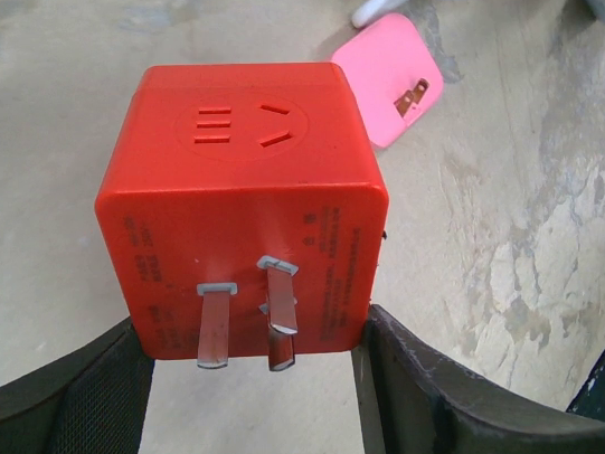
**Question:** Which is the far one, pixel (147, 123) or pixel (41, 143)?
A) pixel (147, 123)
B) pixel (41, 143)
**Answer:** B) pixel (41, 143)

**Question:** camera to pixel (473, 167) distance pls
A) 45.6 inches
B) 88.9 inches
C) 23.3 inches
D) 12.0 inches
**Answer:** D) 12.0 inches

**Question:** Is pixel (266, 79) or pixel (227, 395) the nearer one?
A) pixel (227, 395)
B) pixel (266, 79)
**Answer:** B) pixel (266, 79)

**Question:** Looking at this photo, is pixel (502, 16) farther from the camera than pixel (265, 145)?
A) Yes
B) No
**Answer:** A) Yes

